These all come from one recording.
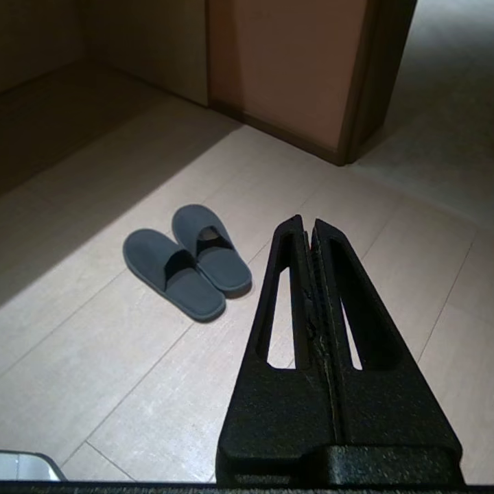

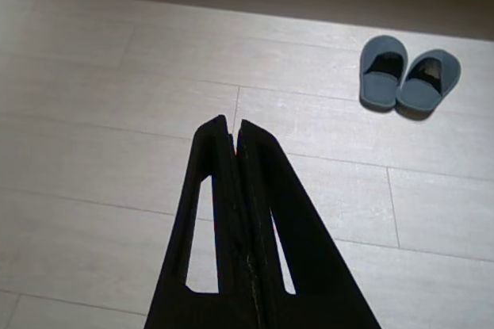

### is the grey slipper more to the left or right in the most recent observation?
right

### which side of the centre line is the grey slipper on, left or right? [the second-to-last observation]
left

